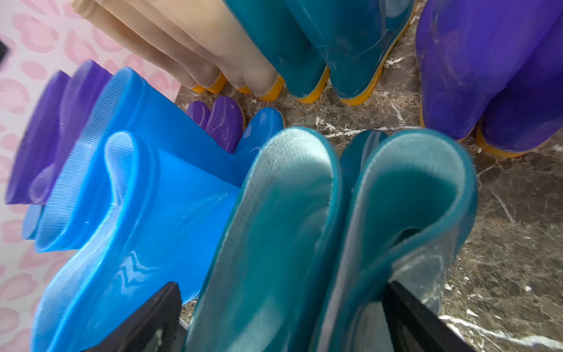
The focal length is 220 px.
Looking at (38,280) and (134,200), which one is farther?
(38,280)

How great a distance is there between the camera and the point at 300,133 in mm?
82

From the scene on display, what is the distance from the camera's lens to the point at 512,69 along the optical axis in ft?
0.457

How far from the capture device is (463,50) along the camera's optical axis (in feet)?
0.481

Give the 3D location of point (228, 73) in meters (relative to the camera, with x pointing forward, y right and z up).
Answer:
(0.431, -0.107, 0.194)

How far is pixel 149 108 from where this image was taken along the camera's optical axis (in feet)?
0.668

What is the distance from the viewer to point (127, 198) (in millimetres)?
141

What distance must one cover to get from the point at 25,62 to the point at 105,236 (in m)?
0.556

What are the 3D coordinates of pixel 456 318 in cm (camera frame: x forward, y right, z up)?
(25.9, 20.7, -15.7)

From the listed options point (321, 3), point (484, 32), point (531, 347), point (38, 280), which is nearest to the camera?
point (484, 32)

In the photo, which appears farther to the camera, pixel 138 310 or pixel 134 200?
pixel 134 200

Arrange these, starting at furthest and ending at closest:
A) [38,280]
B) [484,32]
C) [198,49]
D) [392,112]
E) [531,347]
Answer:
[38,280], [198,49], [392,112], [531,347], [484,32]

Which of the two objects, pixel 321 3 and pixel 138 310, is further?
pixel 321 3

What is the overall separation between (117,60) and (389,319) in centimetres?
74.5

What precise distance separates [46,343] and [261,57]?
0.390 metres

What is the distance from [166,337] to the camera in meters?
0.086

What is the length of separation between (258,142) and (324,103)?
14.2 centimetres

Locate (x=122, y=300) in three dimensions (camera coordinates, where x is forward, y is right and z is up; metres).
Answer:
(0.165, -0.121, -0.088)

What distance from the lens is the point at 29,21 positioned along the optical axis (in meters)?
0.421

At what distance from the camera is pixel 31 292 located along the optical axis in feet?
1.668

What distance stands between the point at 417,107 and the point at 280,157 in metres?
0.332

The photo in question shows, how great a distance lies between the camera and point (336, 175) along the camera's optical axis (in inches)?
2.94

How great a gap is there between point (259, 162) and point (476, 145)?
336 mm
